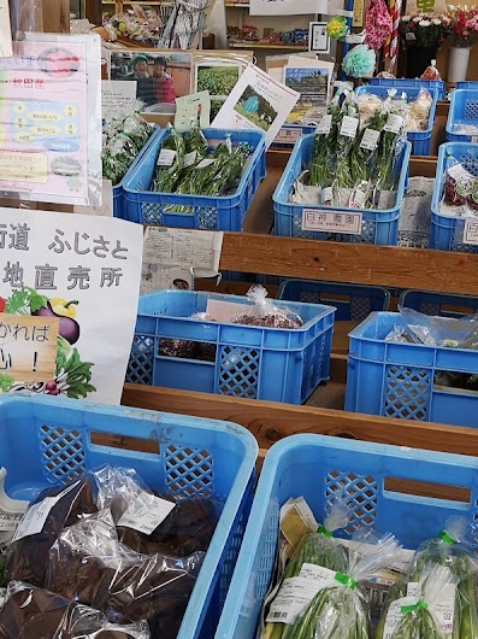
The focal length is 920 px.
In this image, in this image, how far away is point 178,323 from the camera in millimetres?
1874

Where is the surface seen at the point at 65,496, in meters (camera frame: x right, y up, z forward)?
(-0.25, -0.25, 1.32)

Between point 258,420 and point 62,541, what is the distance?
56 centimetres

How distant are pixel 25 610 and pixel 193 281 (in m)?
1.74

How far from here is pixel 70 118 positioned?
1592 millimetres

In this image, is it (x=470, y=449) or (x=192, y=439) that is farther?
(x=470, y=449)

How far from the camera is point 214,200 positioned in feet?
9.27

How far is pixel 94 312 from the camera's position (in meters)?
1.61

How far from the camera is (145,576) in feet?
3.91

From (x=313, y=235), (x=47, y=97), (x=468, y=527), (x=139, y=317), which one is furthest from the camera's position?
(x=313, y=235)

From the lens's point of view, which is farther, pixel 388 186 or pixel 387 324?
pixel 388 186

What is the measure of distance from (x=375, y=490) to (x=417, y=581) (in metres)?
0.16

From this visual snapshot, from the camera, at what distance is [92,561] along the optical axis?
1207 mm

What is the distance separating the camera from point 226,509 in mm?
1221

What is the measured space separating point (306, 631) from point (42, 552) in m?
0.36

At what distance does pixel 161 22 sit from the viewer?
23.2 ft

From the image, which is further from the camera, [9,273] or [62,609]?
[9,273]

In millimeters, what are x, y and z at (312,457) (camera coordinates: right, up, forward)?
(103, -194, 1329)

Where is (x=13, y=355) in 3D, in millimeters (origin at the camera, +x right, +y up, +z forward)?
(-405, -64, 1642)

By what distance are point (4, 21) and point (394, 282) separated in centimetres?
150

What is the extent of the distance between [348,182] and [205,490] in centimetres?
174

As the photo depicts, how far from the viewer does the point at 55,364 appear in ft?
5.35

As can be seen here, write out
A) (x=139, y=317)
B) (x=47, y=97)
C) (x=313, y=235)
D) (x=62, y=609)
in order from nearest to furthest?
1. (x=62, y=609)
2. (x=47, y=97)
3. (x=139, y=317)
4. (x=313, y=235)
